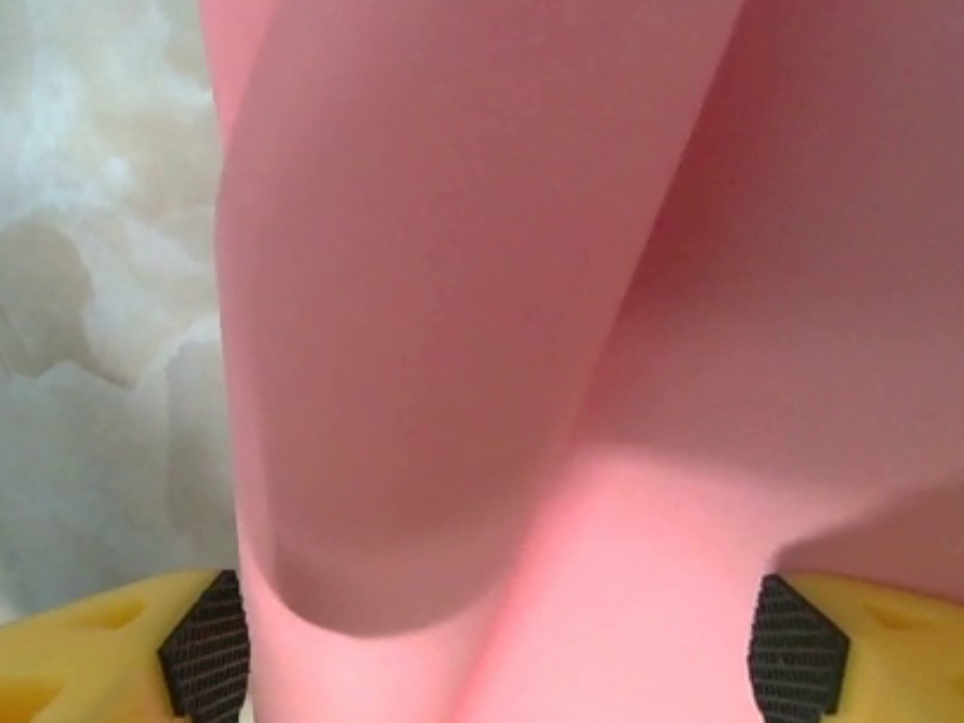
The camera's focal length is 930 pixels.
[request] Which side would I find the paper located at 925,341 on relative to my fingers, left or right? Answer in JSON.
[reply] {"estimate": "right"}
